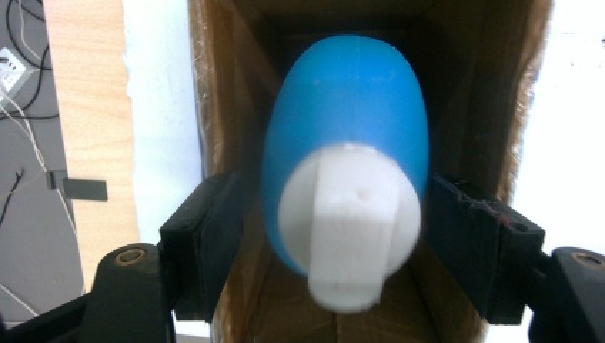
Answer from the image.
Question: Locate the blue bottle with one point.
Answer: (350, 122)

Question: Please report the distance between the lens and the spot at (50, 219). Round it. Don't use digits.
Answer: One hundred six centimetres

